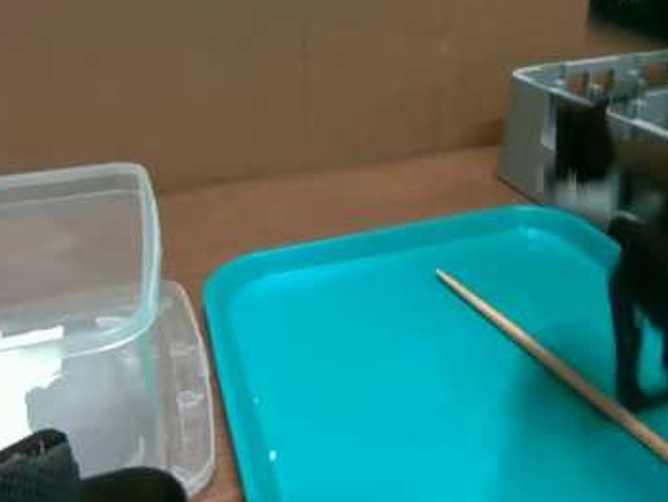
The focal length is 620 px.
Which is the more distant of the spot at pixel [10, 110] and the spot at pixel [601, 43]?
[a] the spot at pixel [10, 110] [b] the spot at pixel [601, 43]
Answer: b
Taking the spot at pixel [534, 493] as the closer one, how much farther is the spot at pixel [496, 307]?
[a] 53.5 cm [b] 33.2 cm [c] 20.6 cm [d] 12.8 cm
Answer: d
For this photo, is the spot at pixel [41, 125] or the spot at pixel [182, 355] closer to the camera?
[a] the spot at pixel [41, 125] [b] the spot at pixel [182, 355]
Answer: b
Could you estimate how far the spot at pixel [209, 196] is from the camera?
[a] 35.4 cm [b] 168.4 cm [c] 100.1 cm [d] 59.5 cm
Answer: d
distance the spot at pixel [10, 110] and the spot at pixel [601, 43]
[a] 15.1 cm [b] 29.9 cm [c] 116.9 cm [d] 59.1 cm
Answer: d
